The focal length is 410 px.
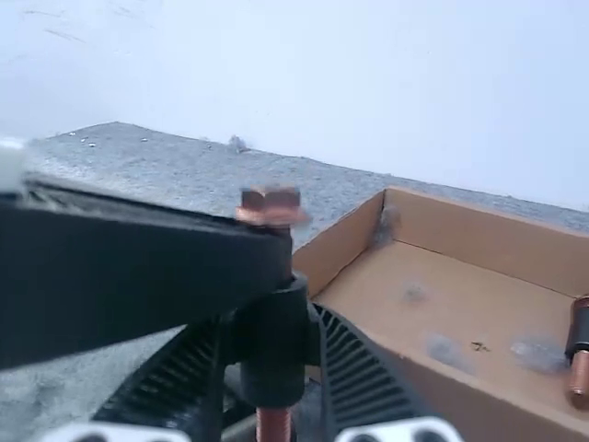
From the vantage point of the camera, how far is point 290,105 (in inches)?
18.92

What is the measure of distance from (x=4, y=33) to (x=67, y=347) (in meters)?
0.879

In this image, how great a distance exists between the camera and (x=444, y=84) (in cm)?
38.8

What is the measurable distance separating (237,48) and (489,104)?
286mm

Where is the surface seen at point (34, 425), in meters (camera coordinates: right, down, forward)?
(-0.113, 0.086, 0.174)

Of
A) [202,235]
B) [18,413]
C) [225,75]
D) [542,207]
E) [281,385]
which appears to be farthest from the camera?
[225,75]

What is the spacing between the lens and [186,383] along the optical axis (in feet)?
0.291

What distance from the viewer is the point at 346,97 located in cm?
44.2

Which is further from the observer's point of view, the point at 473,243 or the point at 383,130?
the point at 383,130

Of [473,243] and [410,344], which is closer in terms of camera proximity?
[410,344]

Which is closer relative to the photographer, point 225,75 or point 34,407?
point 34,407

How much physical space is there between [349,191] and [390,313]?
18.7 centimetres

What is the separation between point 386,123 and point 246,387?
0.361 meters

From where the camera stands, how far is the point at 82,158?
19.34 inches

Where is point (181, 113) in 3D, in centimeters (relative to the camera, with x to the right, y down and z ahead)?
(-16.7, -14.8, 57.2)

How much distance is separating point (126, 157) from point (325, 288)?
0.344m

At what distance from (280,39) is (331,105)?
9.2cm

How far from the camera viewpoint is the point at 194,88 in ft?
1.785

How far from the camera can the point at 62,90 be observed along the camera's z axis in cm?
68.7

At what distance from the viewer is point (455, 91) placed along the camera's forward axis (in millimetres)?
386

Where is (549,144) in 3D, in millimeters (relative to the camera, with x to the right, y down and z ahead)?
(215, -68, 364)

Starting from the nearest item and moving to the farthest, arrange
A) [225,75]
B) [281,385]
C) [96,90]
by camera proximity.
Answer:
1. [281,385]
2. [225,75]
3. [96,90]

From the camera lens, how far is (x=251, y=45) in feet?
1.565
